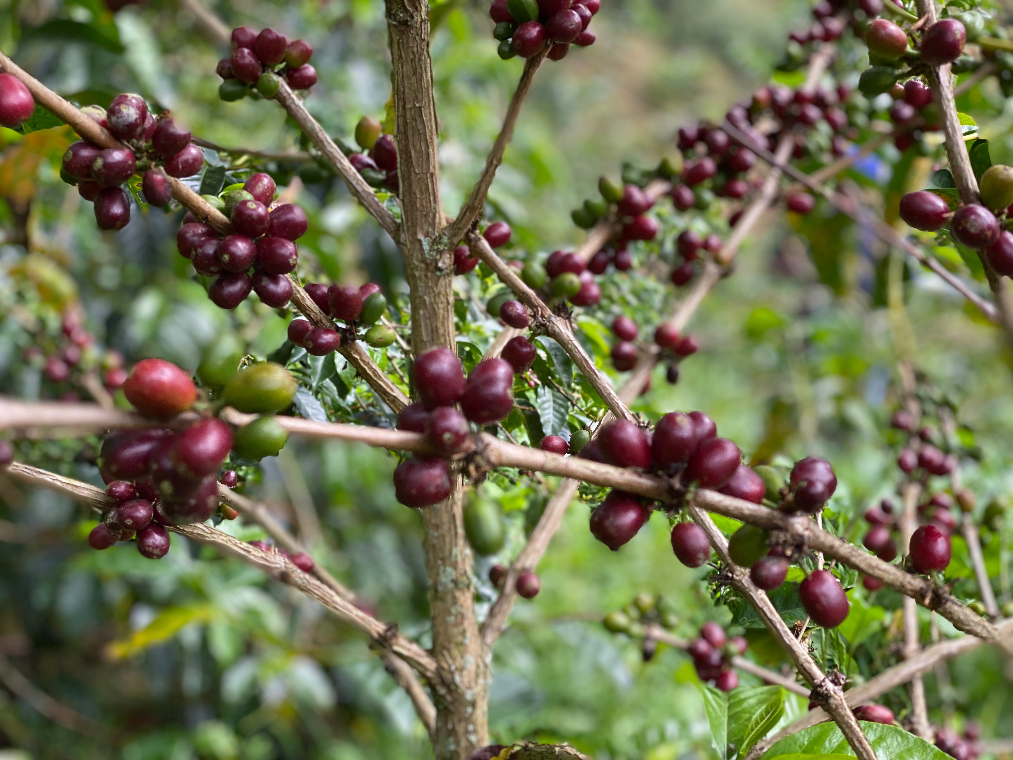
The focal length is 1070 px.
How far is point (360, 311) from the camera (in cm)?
33.5
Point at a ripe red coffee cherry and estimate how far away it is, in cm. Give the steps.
Position in the image: (159, 389)
Endpoints: (127, 380), (196, 398)
Span in the image = √((196 − 127)² + (398 − 380)²) = 71 px
Actual span ≈ 1.6 cm
Distance = focal length × actual span / span in the image = 1070 × 1.6 / 71 = 24.1 cm
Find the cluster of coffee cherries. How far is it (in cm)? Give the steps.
Position in the image: (449, 418)
Endpoints: (402, 503), (514, 338)
Span in the image = √((514 − 402)² + (503 − 338)²) = 199 px
Actual span ≈ 4.7 cm
Distance = focal length × actual span / span in the image = 1070 × 4.7 / 199 = 25.3 cm
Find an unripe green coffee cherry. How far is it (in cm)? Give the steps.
Position in the image: (260, 389)
Endpoints: (222, 394), (295, 383)
Span in the image = √((295 − 222)² + (394 − 383)²) = 74 px
Actual span ≈ 1.7 cm
Distance = focal length × actual span / span in the image = 1070 × 1.7 / 74 = 24.6 cm
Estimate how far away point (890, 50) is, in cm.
33.5
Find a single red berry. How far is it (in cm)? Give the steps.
Position in the image: (618, 519)
Endpoints: (598, 539), (638, 497)
Span in the image = √((638 − 598)² + (539 − 497)²) = 58 px
Actual span ≈ 1.4 cm
Distance = focal length × actual span / span in the image = 1070 × 1.4 / 58 = 25.8 cm
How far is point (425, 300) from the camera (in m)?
0.343
